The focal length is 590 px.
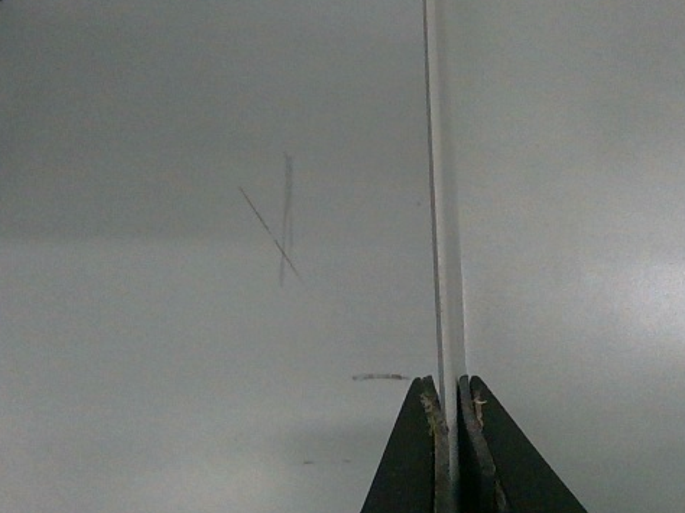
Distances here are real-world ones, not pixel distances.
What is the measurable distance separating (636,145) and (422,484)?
91 mm

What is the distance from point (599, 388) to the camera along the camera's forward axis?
0.105m

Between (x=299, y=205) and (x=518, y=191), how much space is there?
1011mm

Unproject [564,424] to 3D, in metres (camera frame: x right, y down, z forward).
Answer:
(0.040, 0.030, 0.101)

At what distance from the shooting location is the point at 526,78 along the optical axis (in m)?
0.124

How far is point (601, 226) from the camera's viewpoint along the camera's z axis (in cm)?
11.5

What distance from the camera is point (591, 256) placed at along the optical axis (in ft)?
0.367

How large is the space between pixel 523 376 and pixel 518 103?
0.058 metres

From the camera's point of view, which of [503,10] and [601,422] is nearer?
[601,422]

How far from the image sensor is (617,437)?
0.103 meters

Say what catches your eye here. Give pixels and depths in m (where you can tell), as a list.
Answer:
- grey floor (132, 270)
- tray (636, 198): 0.118 m

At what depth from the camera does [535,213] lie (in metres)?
0.113

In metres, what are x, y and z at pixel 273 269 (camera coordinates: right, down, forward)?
(-0.117, 0.022, 1.037)

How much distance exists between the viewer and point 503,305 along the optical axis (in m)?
0.107

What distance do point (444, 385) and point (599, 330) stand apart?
0.035 metres

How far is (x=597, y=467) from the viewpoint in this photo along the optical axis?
0.335 feet
